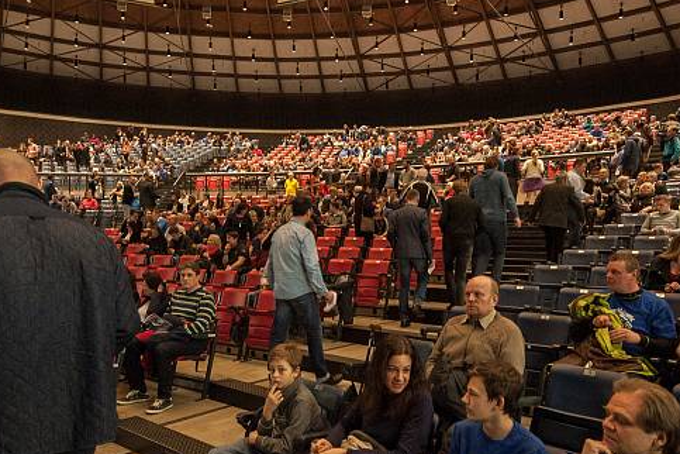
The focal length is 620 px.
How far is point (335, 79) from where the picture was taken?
28.8 meters

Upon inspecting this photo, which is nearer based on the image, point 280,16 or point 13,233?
point 13,233

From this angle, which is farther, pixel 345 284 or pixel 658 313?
pixel 345 284

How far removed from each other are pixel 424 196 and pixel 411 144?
603 inches

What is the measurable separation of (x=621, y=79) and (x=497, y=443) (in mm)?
24138

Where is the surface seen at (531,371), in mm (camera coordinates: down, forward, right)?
(1019, 4286, 1349)

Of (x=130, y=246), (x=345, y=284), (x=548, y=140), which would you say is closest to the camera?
(x=345, y=284)

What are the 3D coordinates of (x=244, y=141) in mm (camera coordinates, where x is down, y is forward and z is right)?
(-3354, 24771, -3803)

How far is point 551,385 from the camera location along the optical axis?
3100mm

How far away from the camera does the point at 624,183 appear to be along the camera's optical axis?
31.3 ft

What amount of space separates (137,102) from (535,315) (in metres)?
27.5

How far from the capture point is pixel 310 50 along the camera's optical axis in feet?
90.1

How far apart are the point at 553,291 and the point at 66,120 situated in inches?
1041

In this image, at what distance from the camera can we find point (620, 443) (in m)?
1.96

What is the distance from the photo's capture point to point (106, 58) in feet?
90.9

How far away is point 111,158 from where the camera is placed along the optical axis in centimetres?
2019

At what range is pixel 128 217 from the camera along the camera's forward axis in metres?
13.5

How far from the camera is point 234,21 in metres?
26.3

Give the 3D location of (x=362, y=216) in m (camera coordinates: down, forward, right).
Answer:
(-0.14, 9.03, 0.33)

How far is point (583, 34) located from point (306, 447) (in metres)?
23.8

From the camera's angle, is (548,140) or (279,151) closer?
(548,140)

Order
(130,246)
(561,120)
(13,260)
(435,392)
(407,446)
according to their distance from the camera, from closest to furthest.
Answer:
(13,260) < (407,446) < (435,392) < (130,246) < (561,120)

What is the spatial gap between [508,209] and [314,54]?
887 inches
